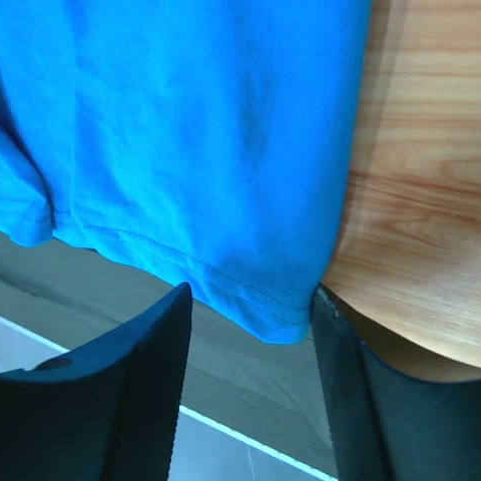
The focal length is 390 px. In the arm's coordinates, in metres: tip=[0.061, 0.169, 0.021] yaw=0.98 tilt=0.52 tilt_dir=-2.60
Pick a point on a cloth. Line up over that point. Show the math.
Cloth: pixel (166, 135)
Going straight down, the gripper lands at: (252, 291)
Error right in the image ≈ -0.030 m
Error up in the image ≈ 0.057 m
Image right, in the arm's axes = (cos(yaw), sin(yaw)) = (cos(0.98), sin(0.98)) = (0.557, 0.830)
Image up, in the arm's axes = (-sin(yaw), cos(yaw)) = (-0.830, 0.557)
Move = error right * image right + error up * image up = -0.030 * (0.557, 0.830) + 0.057 * (-0.830, 0.557) = (-0.064, 0.007) m
Goal = tip + move = (0.061, 0.169) + (-0.064, 0.007) = (-0.003, 0.176) m
Length of the move = sqrt((-0.064)^2 + 0.007^2) = 0.064 m
Lined up to begin with (within 0.02 m)? 0.064 >= 0.02, so no
